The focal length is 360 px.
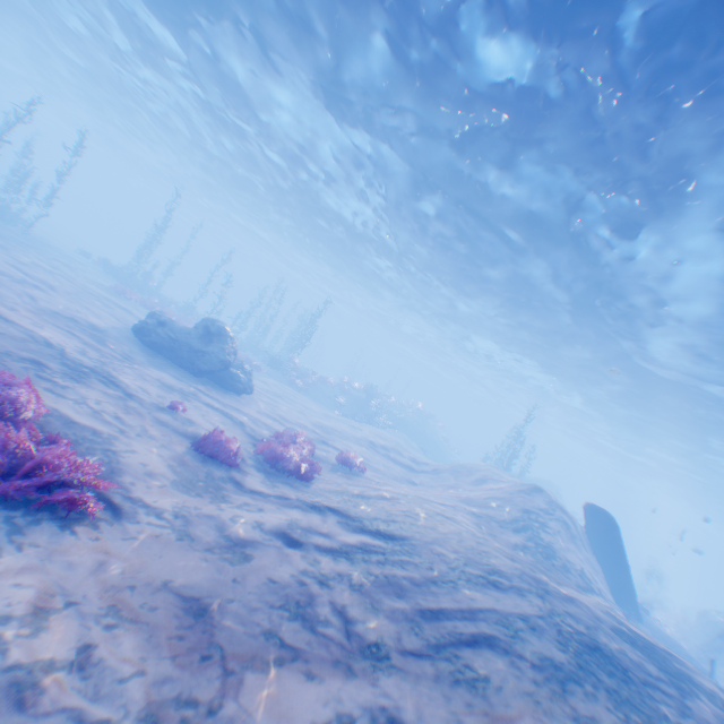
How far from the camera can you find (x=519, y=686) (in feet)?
12.4

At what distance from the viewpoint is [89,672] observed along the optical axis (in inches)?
113

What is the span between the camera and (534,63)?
9.57 m

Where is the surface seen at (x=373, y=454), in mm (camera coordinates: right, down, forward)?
(550, 4270, 16766)

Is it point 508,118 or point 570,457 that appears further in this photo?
point 570,457

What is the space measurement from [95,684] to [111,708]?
9.4 inches

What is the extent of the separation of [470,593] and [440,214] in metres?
17.6

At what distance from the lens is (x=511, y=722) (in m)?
3.35

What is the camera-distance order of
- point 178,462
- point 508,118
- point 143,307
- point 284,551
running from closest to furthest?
point 284,551, point 178,462, point 508,118, point 143,307

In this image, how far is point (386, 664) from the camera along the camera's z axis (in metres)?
3.75

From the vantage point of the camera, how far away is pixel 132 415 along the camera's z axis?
25.3ft

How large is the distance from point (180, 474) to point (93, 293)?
15995 millimetres

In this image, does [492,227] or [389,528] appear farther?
[492,227]

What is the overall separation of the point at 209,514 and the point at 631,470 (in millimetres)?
62494

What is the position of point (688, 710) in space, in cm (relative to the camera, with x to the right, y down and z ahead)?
(390, 417, 432)

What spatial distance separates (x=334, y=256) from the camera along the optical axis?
121 feet

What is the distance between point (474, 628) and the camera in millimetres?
4543

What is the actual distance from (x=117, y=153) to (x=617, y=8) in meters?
62.6

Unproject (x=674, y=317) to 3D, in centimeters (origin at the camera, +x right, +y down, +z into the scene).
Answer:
(1363, -195, 1577)

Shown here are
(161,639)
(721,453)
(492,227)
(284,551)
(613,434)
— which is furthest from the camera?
(613,434)

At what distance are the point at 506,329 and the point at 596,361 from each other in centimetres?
658

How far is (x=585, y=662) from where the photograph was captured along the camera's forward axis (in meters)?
4.42

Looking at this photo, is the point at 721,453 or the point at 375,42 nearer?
the point at 375,42
